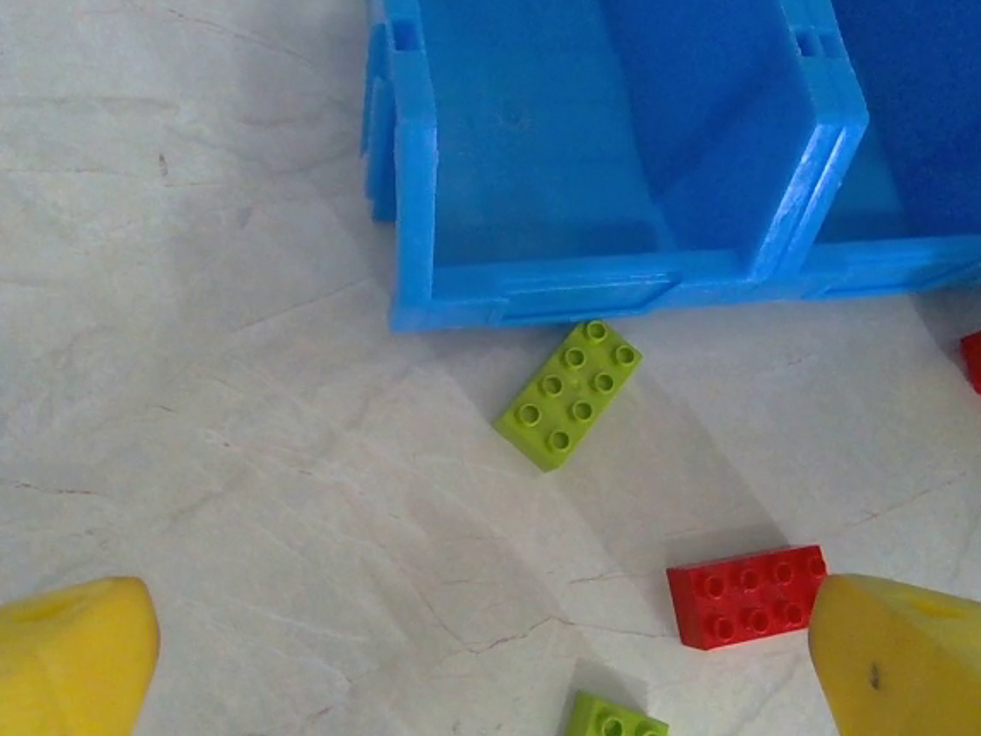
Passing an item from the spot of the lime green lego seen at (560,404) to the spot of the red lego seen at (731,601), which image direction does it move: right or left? right
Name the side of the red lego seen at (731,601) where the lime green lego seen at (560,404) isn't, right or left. right
